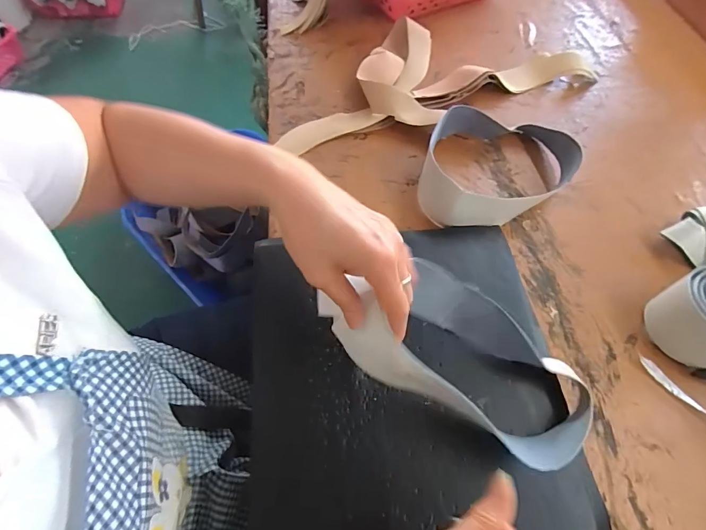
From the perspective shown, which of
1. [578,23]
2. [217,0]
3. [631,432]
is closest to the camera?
[631,432]

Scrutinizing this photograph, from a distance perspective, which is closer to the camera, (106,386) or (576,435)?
(106,386)

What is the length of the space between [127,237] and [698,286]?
3.884 ft

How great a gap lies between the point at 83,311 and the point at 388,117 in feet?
1.534

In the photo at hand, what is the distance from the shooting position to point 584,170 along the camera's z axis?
1.784 ft

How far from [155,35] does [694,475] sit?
2.170 m

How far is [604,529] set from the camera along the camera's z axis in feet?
1.124

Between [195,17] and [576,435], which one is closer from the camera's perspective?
[576,435]

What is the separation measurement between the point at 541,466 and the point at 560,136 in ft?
1.436

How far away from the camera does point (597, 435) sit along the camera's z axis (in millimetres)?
380

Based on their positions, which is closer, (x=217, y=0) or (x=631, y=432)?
(x=631, y=432)

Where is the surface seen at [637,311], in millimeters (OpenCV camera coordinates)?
(346, 57, 450)

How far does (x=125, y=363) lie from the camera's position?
0.257 m

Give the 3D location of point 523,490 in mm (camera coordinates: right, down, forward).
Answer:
(160, 212, 346)

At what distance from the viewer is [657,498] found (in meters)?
0.357

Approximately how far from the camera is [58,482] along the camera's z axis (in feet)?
0.623

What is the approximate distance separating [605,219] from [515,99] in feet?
0.852

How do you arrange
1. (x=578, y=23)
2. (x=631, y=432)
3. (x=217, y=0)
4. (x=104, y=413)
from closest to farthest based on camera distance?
(x=104, y=413) < (x=631, y=432) < (x=578, y=23) < (x=217, y=0)

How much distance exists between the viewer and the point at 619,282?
468mm

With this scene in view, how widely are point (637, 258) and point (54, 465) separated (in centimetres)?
61.6

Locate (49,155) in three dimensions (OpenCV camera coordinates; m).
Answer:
(-0.208, -0.075, 0.253)

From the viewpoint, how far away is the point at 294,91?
60.1 cm

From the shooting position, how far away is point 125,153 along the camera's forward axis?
12.75 inches
